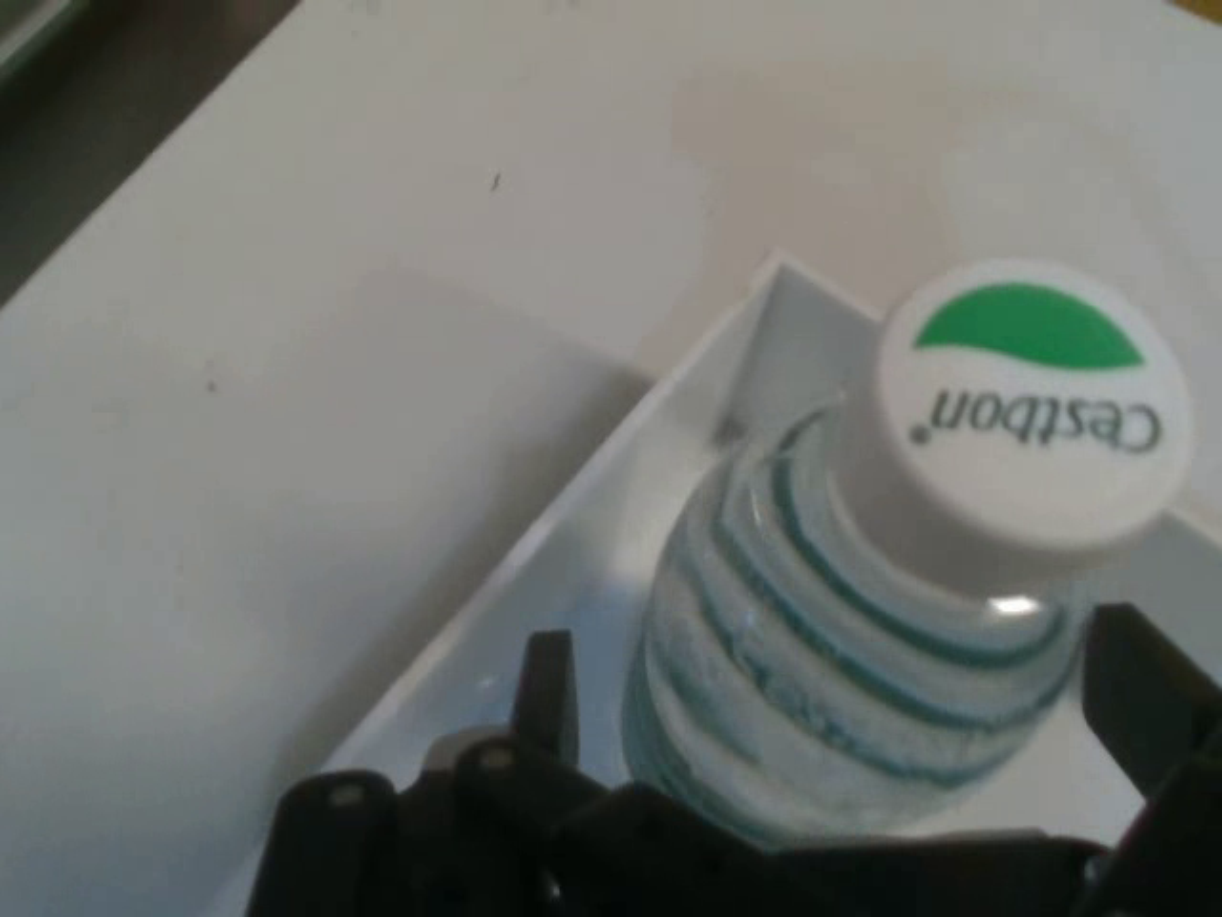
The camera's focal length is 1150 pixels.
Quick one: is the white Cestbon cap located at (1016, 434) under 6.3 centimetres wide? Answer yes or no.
yes

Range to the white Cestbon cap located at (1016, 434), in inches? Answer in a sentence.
From the lens, the white Cestbon cap located at (1016, 434) is about 4.3 inches away.

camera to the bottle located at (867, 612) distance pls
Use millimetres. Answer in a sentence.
The bottle located at (867, 612) appears at a camera distance of 136 millimetres.

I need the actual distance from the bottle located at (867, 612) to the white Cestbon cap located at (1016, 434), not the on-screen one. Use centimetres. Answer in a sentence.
The direct distance between the bottle located at (867, 612) and the white Cestbon cap located at (1016, 434) works out to 3.5 centimetres.

